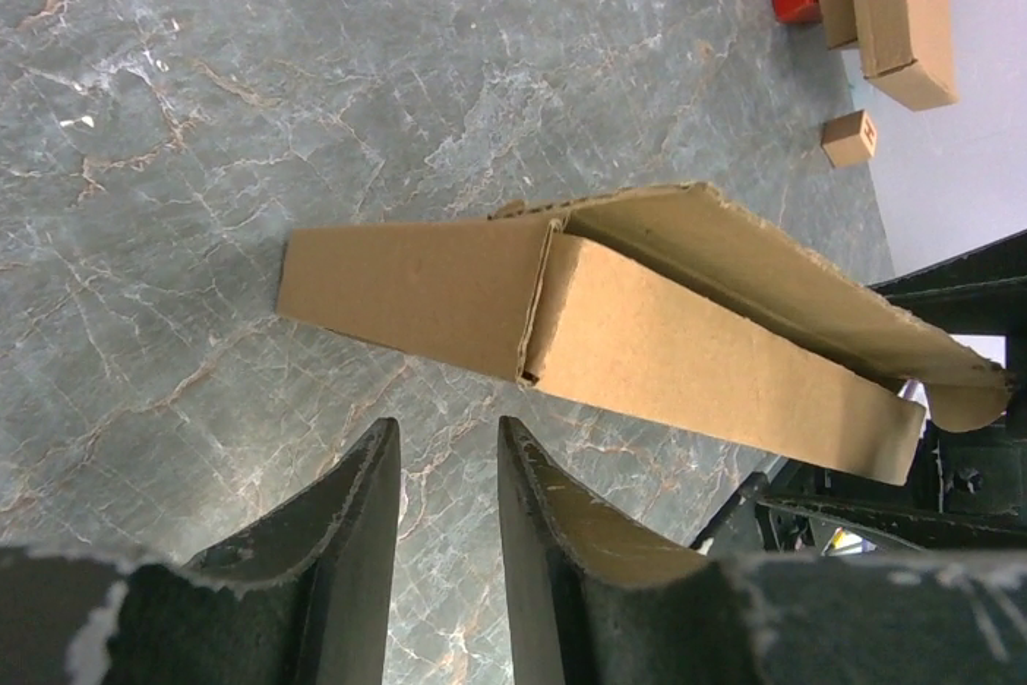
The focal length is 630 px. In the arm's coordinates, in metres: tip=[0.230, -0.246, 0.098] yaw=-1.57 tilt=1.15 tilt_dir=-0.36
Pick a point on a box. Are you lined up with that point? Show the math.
Box: at (637, 300)
Spot straight below the gripper: (290, 436)
Error right in the picture ≈ 0.014 m
Error up in the picture ≈ 0.025 m
Picture right, in the arm's axes = (cos(yaw), sin(yaw)) = (cos(-1.57), sin(-1.57)) = (0.001, -1.000)
Picture up, in the arm's axes = (-sin(yaw), cos(yaw)) = (1.000, 0.001)
Move = error right × picture right + error up × picture up = 0.014 × (0.001, -1.000) + 0.025 × (1.000, 0.001) = (0.025, -0.014) m
Goal = tip + move = (0.230, -0.246) + (0.025, -0.014) = (0.255, -0.260) m
Length of the move = √(0.025² + (-0.014)²) = 0.029 m
Lined up (within 0.02 m)? 0.029 ≥ 0.02, so no
